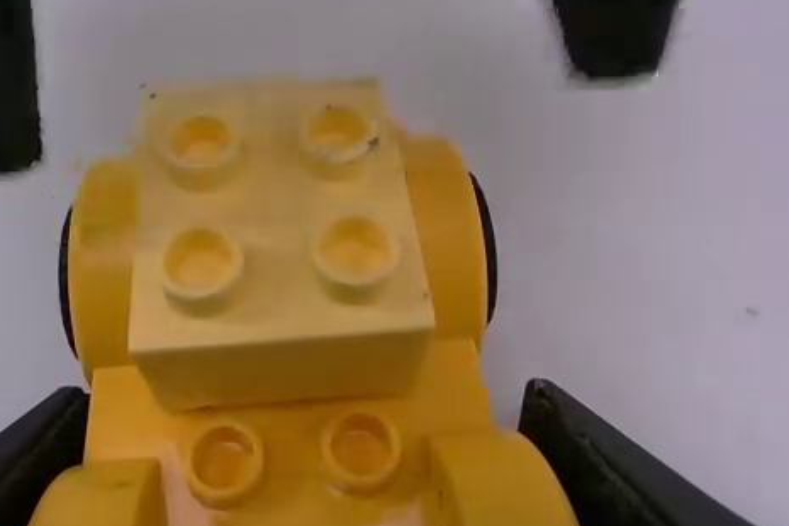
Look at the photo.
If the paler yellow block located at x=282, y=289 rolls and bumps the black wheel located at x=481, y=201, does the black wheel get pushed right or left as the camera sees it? right
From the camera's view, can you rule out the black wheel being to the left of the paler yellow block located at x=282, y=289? yes
